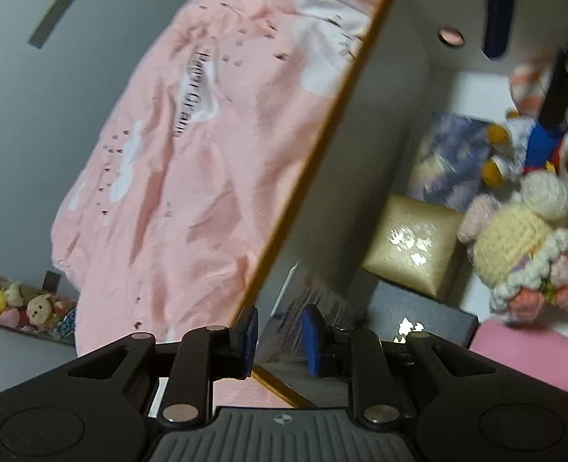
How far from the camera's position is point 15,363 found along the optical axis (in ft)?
3.73

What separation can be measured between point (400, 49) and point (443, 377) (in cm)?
24.4

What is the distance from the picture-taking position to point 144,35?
145.4cm

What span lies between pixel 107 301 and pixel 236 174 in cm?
32.7

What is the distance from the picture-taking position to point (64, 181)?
145.4 centimetres

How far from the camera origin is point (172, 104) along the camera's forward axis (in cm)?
57.2

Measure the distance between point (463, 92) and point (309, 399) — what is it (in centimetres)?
27.7

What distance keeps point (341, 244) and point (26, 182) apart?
5.650 ft

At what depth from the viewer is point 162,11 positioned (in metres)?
1.45

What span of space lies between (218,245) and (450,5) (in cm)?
31.1

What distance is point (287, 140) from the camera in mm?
324

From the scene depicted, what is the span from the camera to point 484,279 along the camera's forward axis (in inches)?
6.30

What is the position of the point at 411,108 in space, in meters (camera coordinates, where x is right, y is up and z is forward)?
(0.108, 0.104, 0.262)

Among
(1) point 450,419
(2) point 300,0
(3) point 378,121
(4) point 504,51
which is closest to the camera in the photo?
(1) point 450,419

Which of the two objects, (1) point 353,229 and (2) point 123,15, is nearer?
(1) point 353,229

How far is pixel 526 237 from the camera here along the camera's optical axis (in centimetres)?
14.1

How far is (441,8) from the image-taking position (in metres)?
0.21

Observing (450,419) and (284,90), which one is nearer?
(450,419)

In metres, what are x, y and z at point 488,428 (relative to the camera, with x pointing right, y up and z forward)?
(0.039, -0.037, 0.048)

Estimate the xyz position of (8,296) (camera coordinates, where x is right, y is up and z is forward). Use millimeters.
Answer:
(-1366, -322, 1263)

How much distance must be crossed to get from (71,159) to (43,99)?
0.35 metres

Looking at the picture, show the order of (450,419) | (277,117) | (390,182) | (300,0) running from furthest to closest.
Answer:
(300,0) > (277,117) > (390,182) > (450,419)

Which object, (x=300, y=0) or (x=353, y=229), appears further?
(x=300, y=0)
